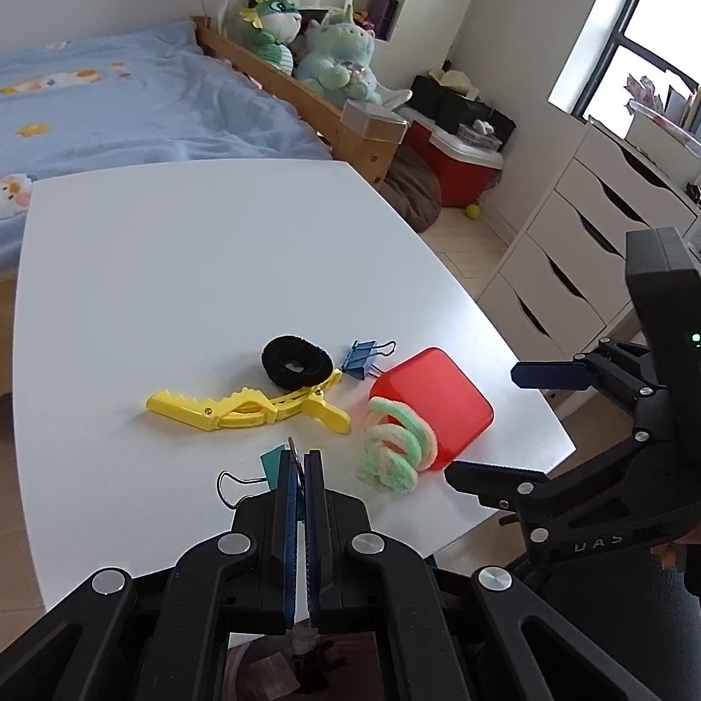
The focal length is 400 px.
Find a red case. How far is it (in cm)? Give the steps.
Position in the image: (425, 381)
Opposite edges: (399, 363), (467, 446)
Size in the image = √((467 - 399)² + (446 - 363)²) = 107 px
Actual size ≈ 6.1 cm
Depth = focal length × actual size / size in the image = 400 × 6.1 / 107 = 22.8 cm
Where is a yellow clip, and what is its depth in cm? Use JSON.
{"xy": [247, 408], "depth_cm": 20.0}
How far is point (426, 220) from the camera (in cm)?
132.5
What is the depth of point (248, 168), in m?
0.368
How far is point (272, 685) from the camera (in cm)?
43.0
